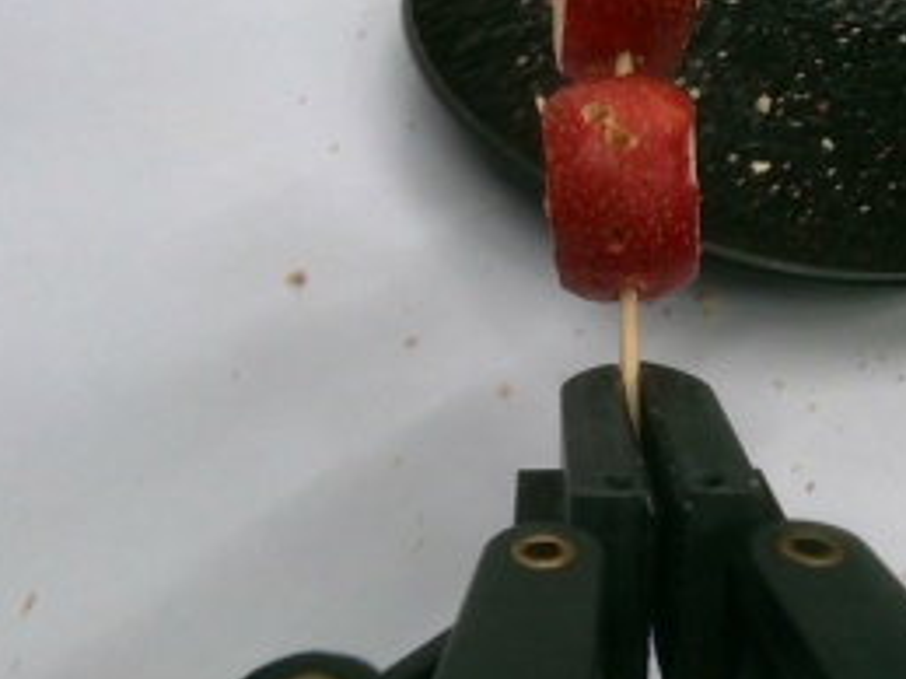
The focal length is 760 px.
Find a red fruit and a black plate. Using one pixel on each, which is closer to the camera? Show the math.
Red fruit: pixel (617, 120), depth ~ 9.0 cm
Black plate: pixel (886, 78), depth ~ 23.9 cm
Comparison: 9.0 < 23.9
Closer to the camera: red fruit
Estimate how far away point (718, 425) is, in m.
0.088
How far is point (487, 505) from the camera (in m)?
0.147
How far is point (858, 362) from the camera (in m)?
0.180
